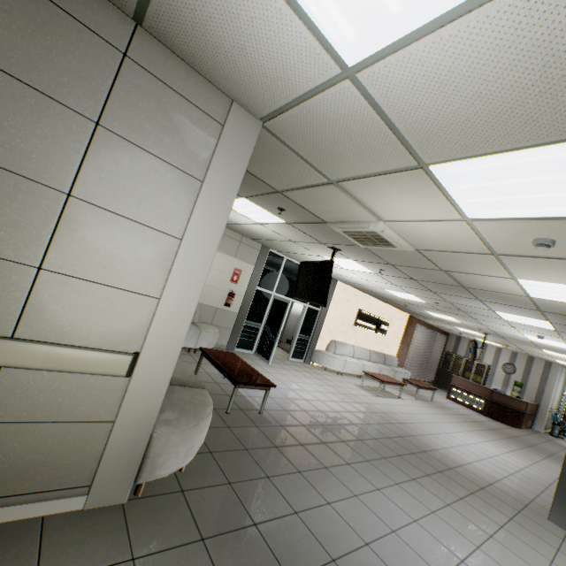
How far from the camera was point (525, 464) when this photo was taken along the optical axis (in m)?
7.08

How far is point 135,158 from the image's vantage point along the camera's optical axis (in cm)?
195

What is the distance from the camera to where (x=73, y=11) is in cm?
165

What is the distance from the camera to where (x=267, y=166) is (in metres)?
3.21

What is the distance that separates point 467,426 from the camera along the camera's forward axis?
909 centimetres

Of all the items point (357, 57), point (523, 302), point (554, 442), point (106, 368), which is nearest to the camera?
point (357, 57)

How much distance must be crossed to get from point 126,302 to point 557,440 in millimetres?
18044

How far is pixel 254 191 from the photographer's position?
416 cm

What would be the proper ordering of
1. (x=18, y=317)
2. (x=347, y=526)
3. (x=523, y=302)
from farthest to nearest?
1. (x=523, y=302)
2. (x=347, y=526)
3. (x=18, y=317)

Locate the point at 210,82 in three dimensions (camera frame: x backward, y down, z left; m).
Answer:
(-2.15, -1.52, 0.55)

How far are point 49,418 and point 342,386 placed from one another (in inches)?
316

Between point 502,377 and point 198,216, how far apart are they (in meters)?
18.3

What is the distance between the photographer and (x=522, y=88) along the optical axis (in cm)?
140

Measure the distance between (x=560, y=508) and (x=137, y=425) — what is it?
636 cm

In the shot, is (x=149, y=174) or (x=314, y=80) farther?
(x=149, y=174)

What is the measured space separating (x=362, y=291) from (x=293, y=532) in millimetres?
9668

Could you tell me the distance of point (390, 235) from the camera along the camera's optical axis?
12.9 feet

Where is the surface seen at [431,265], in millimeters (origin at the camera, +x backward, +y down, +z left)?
(-4820, -294, -2523)

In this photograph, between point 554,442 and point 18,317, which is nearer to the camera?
point 18,317

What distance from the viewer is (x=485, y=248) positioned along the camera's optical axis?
340cm

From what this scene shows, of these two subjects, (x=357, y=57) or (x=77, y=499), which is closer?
(x=357, y=57)

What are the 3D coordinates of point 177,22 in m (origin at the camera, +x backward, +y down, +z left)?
(-1.70, -1.57, 0.64)

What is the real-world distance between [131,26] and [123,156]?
81 cm
